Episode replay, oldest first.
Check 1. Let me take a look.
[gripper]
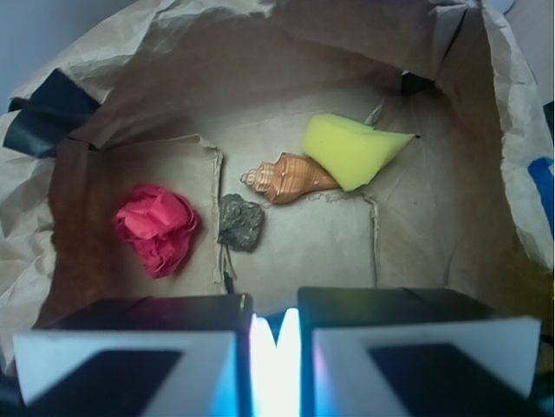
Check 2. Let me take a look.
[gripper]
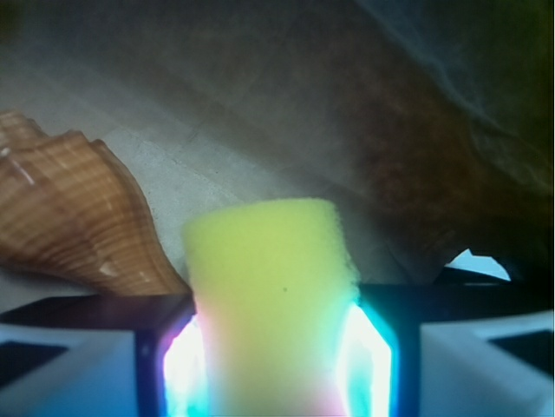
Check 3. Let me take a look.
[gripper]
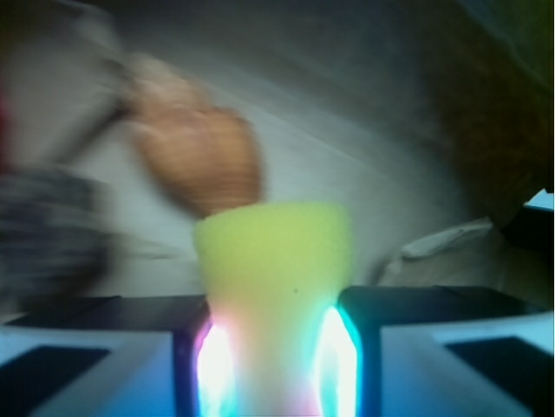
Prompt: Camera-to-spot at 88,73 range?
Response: Around 102 millimeters

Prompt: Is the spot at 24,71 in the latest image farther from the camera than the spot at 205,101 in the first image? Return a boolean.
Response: False

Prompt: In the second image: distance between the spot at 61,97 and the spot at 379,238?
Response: Around 106 millimeters

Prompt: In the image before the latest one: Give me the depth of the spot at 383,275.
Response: Around 94 millimeters

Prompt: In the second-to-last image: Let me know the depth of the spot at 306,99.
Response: Around 81 millimeters

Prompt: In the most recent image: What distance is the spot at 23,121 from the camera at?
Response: Around 95 millimeters

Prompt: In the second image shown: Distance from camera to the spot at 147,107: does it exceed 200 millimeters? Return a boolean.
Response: False

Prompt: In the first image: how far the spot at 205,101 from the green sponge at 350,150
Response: Around 112 millimeters

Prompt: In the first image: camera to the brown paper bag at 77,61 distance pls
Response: Around 117 millimeters

